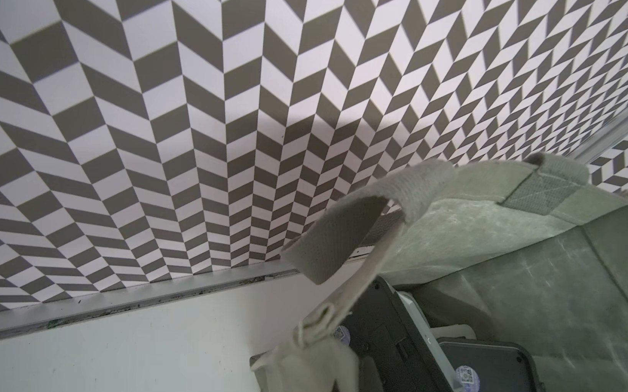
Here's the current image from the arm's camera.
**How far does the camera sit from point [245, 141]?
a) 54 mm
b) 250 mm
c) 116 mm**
b)

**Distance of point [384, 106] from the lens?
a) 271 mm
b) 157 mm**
a)

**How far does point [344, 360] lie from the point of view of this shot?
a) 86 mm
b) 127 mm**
a)

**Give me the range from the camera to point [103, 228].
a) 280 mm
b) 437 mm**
a)

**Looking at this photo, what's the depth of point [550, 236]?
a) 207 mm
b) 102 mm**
a)

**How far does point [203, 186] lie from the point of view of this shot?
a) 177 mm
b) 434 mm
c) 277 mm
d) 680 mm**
c)

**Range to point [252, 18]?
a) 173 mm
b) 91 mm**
a)

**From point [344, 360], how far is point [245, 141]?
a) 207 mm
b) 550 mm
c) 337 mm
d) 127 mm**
a)

